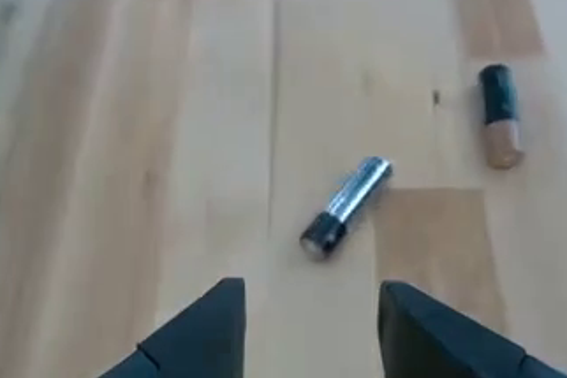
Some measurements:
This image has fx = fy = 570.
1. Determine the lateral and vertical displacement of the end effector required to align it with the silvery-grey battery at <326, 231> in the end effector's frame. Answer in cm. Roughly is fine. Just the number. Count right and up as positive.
[1, -3]
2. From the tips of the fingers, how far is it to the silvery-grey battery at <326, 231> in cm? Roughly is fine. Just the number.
11
